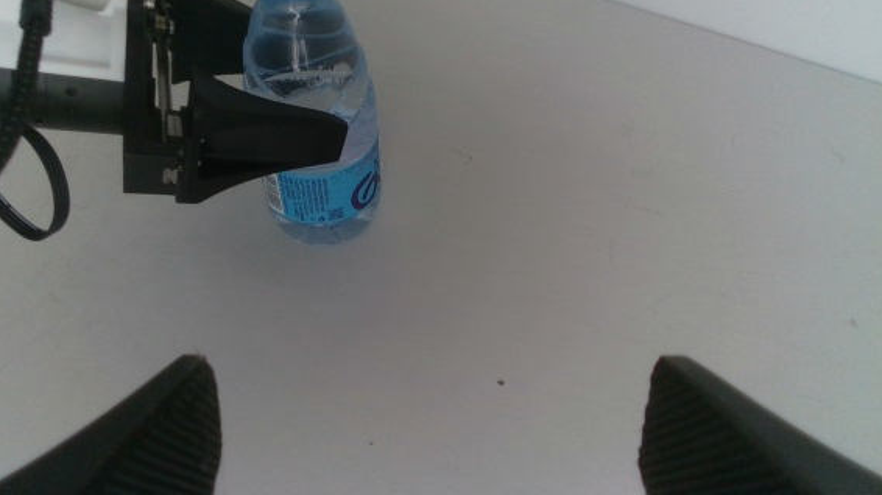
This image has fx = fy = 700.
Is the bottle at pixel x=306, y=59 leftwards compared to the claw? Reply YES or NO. YES
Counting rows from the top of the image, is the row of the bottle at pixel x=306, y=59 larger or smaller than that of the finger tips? The row number is smaller for the bottle at pixel x=306, y=59.
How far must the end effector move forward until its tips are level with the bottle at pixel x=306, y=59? Close to 0.21 metres.
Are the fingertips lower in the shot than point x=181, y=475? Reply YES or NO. NO.
